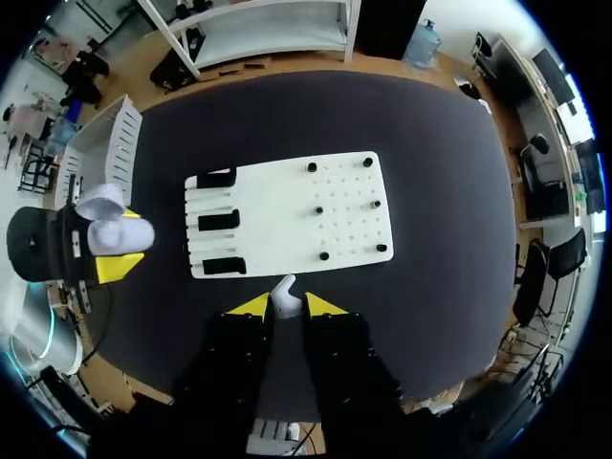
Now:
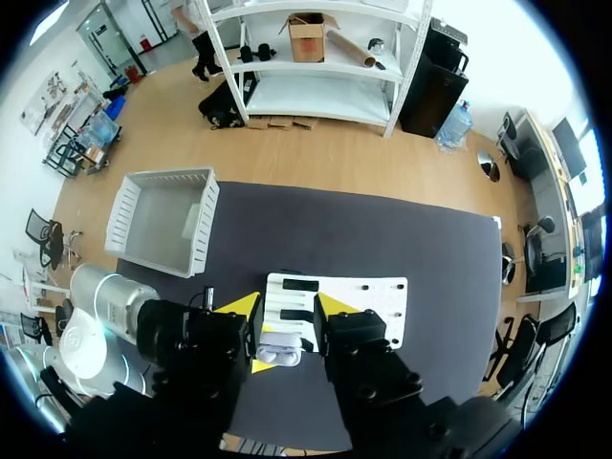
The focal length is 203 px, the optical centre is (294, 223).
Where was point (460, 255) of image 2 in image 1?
[446, 130]
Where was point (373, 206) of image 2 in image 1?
[309, 79]
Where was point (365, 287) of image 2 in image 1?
[312, 166]
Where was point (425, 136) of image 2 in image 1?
[390, 58]
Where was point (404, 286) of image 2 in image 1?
[373, 161]
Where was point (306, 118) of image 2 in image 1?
[257, 57]
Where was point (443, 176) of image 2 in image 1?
hidden
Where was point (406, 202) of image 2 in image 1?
[355, 72]
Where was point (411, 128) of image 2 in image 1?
[373, 51]
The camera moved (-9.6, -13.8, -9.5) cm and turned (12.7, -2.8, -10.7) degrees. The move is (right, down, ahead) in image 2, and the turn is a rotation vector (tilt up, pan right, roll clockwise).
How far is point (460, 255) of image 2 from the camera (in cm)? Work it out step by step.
In image 1: (446, 130)
Lens distortion: too large to triangulate
Estimated depth ≈ 37.7 cm
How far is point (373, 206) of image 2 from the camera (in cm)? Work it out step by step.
In image 1: (309, 79)
Lens distortion: too large to triangulate
Estimated depth ≈ 43.6 cm
